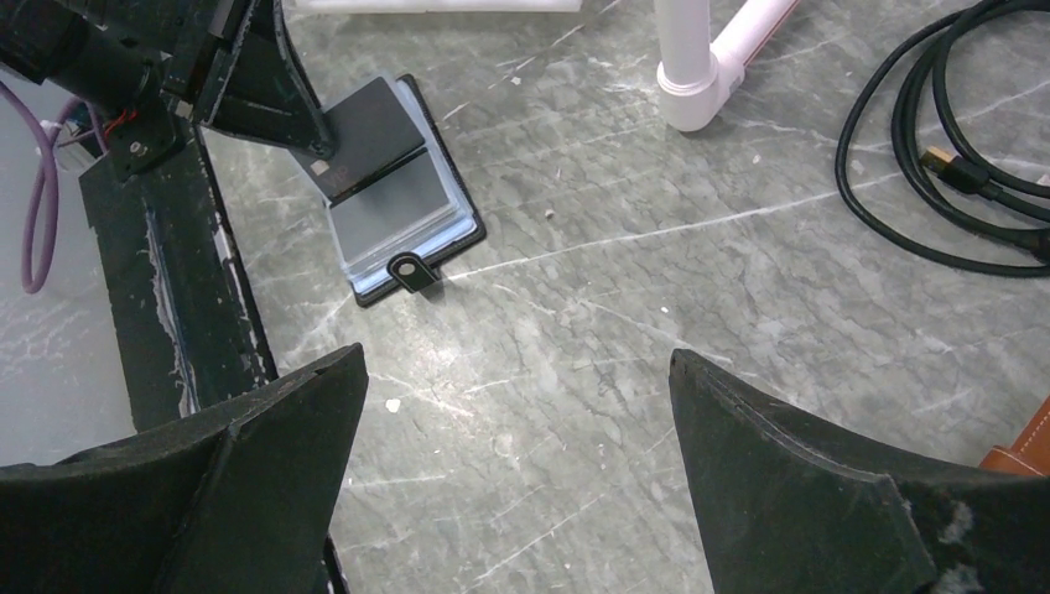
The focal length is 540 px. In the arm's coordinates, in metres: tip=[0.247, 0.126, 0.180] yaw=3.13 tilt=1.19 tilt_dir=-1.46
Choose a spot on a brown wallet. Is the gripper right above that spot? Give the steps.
Brown wallet: at (1022, 458)
Where the gripper would land: (613, 414)
Error right in the image ≈ 0.181 m
Error up in the image ≈ -0.025 m
Image right, in the arm's axes = (cos(yaw), sin(yaw)) = (cos(3.13), sin(3.13)) = (-1.000, 0.012)
Image up, in the arm's axes = (-sin(yaw), cos(yaw)) = (-0.012, -1.000)
Move = error right × image right + error up × image up = 0.181 × (-1.000, 0.012) + (-0.025) × (-0.012, -1.000) = (-0.181, 0.027) m
New position = tip + move = (0.247, 0.126) + (-0.181, 0.027) = (0.066, 0.153) m
Distance to move = √((-0.181)² + 0.027²) = 0.183 m
Lined up (within 0.02 m)? 0.183 ≥ 0.02, so no
